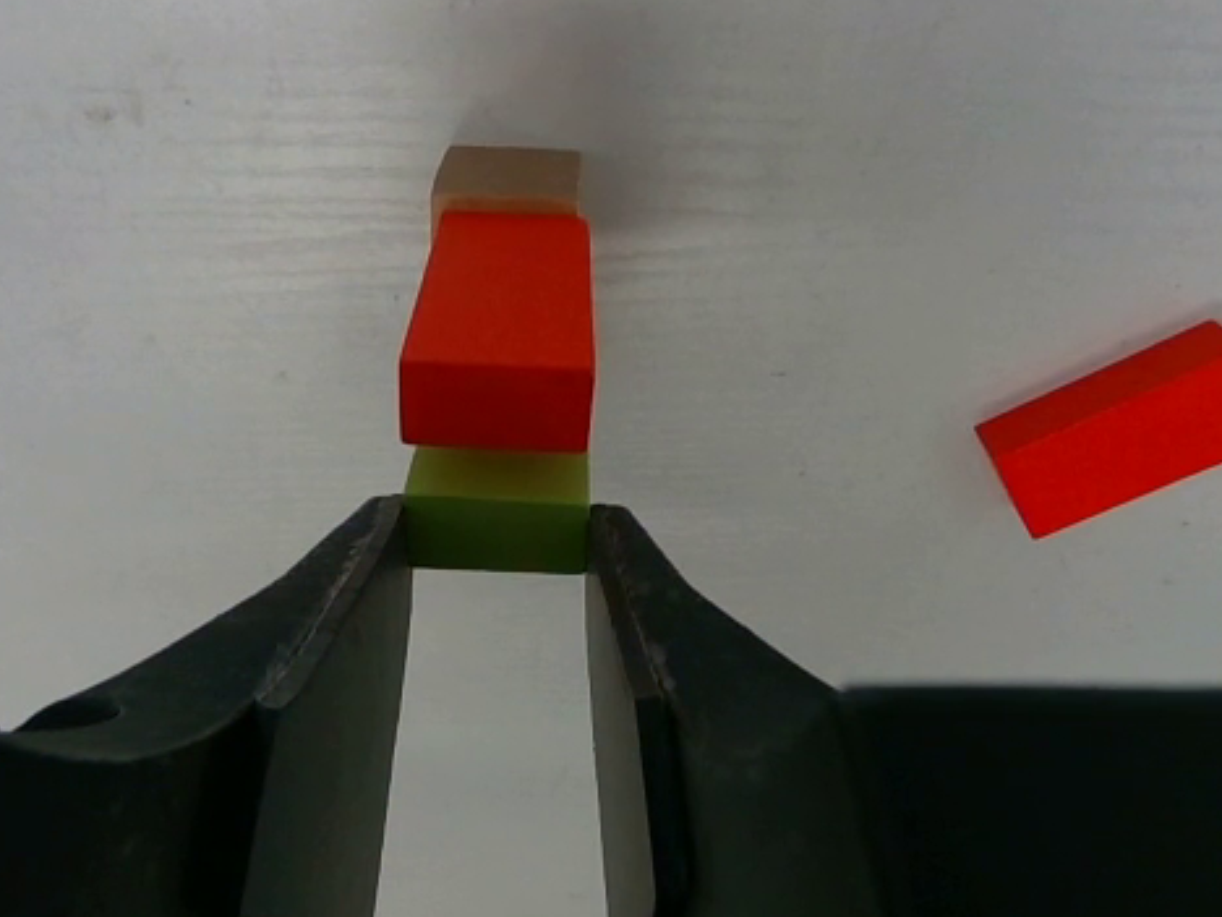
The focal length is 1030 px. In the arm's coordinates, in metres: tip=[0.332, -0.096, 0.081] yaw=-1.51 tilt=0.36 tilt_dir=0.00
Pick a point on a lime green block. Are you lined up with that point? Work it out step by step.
Lime green block: pixel (486, 510)
Spot straight below the gripper: (500, 524)
Offset right in the picture ≈ -0.001 m
Offset up in the picture ≈ 0.009 m
Picture right, in the arm's axes = (cos(yaw), sin(yaw)) = (cos(-1.51), sin(-1.51)) = (0.061, -0.998)
Picture up, in the arm's axes = (-sin(yaw), cos(yaw)) = (0.998, 0.061)
Move = offset right · picture right + offset up · picture up = -0.001 · (0.061, -0.998) + 0.009 · (0.998, 0.061) = (0.009, 0.002) m
New position = tip + move = (0.332, -0.096) + (0.009, 0.002) = (0.341, -0.094) m
Distance to move = √(0.009² + 0.002²) = 0.009 m
Lined up (within 0.02 m)? 0.009 < 0.02, so yes
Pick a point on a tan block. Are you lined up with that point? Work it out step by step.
Tan block: pixel (492, 181)
Spot straight below the gripper: (500, 524)
Offset right in the picture ≈ -0.001 m
Offset up in the picture ≈ 0.037 m
Picture right, in the arm's axes = (cos(yaw), sin(yaw)) = (cos(-1.51), sin(-1.51)) = (0.061, -0.998)
Picture up, in the arm's axes = (-sin(yaw), cos(yaw)) = (0.998, 0.061)
Move = offset right · picture right + offset up · picture up = -0.001 · (0.061, -0.998) + 0.037 · (0.998, 0.061) = (0.037, 0.003) m
New position = tip + move = (0.332, -0.096) + (0.037, 0.003) = (0.369, -0.093) m
Distance to move = √(0.037² + 0.003²) = 0.037 m
Lined up (within 0.02 m)? 0.037 ≥ 0.02, so no
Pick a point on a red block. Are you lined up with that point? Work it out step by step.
Red block: pixel (1171, 411)
Spot straight below the gripper: (500, 524)
Offset right in the picture ≈ 0.130 m
Offset up in the picture ≈ -0.009 m, ignoring height (the point only appears above the landing spot because of the viewpoint)
Picture right, in the arm's axes = (cos(yaw), sin(yaw)) = (cos(-1.51), sin(-1.51)) = (0.061, -0.998)
Picture up, in the arm's axes = (-sin(yaw), cos(yaw)) = (0.998, 0.061)
Move = offset right · picture right + offset up · picture up = 0.130 · (0.061, -0.998) + (-0.009) · (0.998, 0.061) = (-0.001, -0.130) m
New position = tip + move = (0.332, -0.096) + (-0.001, -0.130) = (0.331, -0.226) m
Distance to move = √((-0.001)² + (-0.130)²) = 0.130 m
Lined up (within 0.02 m)? 0.130 ≥ 0.02, so no
